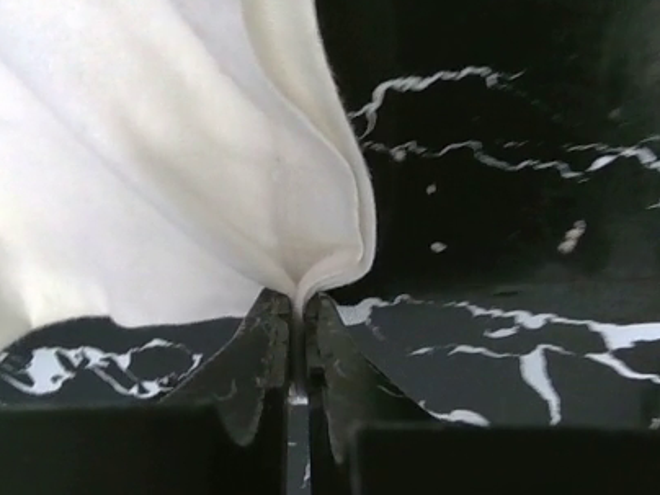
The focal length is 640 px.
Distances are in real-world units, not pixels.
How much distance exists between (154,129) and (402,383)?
0.263 feet

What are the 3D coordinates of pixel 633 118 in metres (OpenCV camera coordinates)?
(0.052, -0.022, 0.109)

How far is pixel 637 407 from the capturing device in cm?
14.1

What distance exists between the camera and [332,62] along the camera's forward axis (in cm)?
12.1

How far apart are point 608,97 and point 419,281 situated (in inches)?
2.16

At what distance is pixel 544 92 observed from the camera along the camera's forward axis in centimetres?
11.1

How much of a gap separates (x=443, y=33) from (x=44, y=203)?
10.8 centimetres

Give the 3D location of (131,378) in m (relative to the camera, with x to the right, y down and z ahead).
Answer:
(-0.062, 0.041, 0.198)

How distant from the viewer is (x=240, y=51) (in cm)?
12.2

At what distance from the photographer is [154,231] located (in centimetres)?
15.4

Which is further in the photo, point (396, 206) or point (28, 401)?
point (28, 401)

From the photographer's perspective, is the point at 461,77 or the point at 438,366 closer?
the point at 461,77

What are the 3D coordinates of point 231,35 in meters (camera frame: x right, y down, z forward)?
(-0.019, -0.041, 0.121)

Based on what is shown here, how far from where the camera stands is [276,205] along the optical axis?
13.8cm

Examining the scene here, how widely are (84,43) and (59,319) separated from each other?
0.289ft

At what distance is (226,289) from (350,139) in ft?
0.17

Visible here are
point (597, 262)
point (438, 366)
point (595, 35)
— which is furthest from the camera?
point (438, 366)

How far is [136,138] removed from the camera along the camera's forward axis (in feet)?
0.46

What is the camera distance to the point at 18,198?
0.16 metres

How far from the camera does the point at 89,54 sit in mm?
132

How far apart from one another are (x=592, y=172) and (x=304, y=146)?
0.06 meters

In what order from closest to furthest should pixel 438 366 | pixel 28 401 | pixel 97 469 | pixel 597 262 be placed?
pixel 97 469, pixel 597 262, pixel 438 366, pixel 28 401

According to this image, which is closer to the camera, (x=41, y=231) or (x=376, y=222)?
(x=376, y=222)
